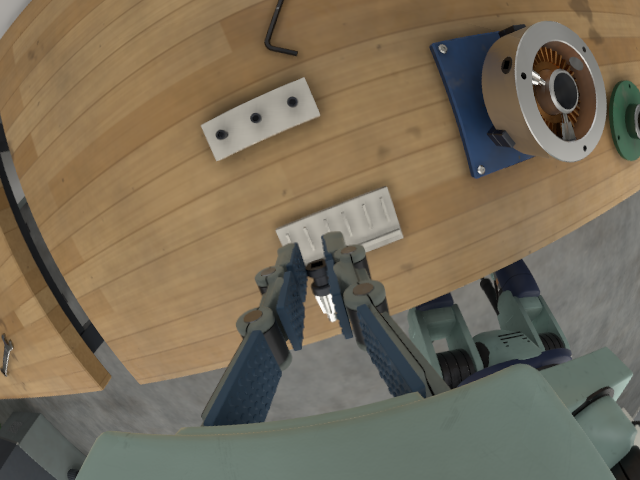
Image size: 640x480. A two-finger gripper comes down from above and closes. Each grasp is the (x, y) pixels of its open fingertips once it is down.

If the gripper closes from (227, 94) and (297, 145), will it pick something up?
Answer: Yes

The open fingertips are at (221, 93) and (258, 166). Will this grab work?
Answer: Yes

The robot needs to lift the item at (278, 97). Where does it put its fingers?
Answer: [[248, 91], [272, 147]]

